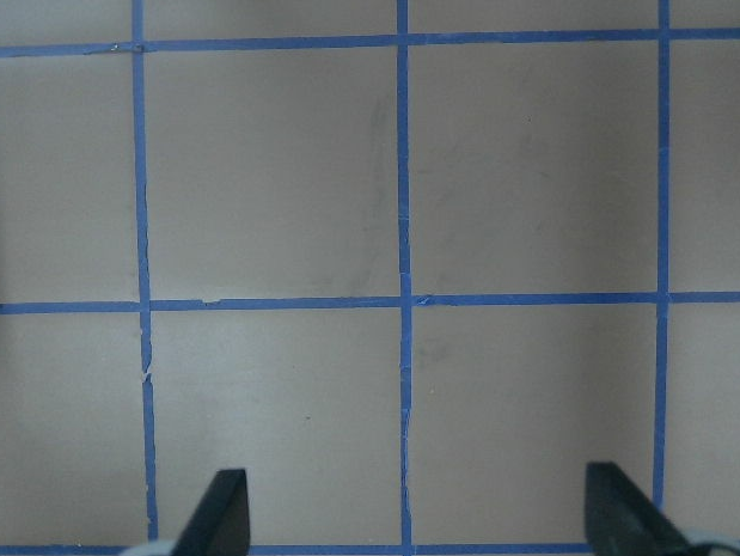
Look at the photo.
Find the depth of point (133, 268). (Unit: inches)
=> Somewhere near 20.2 in.
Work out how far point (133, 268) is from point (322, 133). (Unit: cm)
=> About 21.4 cm, straight-line.
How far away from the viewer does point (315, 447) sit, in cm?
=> 52.0 cm or so.
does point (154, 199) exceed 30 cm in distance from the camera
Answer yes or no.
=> Yes.
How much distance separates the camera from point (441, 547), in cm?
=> That's 52.4 cm.
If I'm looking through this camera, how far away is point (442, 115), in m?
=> The depth is 0.499 m.
